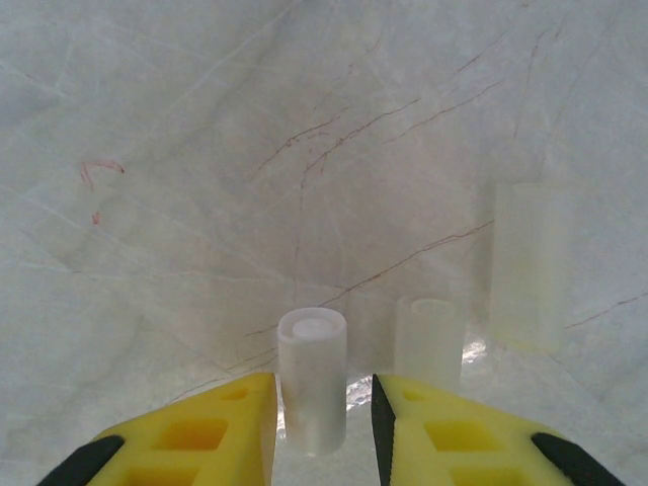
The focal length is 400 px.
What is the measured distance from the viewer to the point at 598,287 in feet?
0.315

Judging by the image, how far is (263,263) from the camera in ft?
0.306

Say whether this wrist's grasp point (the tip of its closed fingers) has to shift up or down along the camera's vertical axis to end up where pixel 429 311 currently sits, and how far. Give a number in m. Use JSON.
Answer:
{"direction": "up", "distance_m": 0.019}

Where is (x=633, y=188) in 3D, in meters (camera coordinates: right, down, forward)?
(0.071, -0.013, 0.090)

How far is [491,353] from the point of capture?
0.329 ft

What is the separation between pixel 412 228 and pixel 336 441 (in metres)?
0.052

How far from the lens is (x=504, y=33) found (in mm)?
81

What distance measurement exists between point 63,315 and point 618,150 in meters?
0.134

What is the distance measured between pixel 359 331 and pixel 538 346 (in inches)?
1.80

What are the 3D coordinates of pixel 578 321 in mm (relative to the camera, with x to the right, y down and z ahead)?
(65, 19, 98)

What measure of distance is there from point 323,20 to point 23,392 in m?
0.115

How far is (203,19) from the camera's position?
7.9 cm

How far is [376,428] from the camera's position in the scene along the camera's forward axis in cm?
8.8

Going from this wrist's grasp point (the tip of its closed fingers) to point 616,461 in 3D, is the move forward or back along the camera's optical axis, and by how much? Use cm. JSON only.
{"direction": "forward", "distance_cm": 1.7}

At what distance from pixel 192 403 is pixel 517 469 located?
0.180 feet

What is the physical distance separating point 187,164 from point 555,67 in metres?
0.081

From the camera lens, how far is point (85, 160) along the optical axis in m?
0.086

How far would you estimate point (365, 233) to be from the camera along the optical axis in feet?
0.300

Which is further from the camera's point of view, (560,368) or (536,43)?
(560,368)

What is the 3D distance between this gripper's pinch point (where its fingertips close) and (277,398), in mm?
11

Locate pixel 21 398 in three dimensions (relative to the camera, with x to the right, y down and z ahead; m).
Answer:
(-0.077, 0.040, 0.102)

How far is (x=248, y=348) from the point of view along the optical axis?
99 mm

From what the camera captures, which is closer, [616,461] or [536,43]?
[536,43]

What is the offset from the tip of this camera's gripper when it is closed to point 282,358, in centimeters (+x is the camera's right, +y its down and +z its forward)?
(-0.9, -1.1, -0.8)

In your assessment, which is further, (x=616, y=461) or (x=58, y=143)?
(x=616, y=461)
